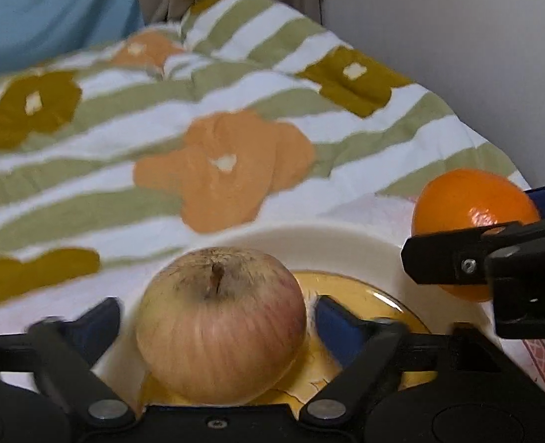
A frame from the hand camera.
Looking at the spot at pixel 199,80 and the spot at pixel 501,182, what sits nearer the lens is the spot at pixel 501,182.
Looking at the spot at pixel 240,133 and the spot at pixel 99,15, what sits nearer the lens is the spot at pixel 240,133.
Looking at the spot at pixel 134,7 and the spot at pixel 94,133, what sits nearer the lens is the spot at pixel 94,133.
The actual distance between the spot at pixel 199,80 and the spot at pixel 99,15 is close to 73.6 cm.
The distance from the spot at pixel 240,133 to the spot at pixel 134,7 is 88.6 cm.
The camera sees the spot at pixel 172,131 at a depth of 61.0 cm.
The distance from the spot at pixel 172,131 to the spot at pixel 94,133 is 14.6 cm.
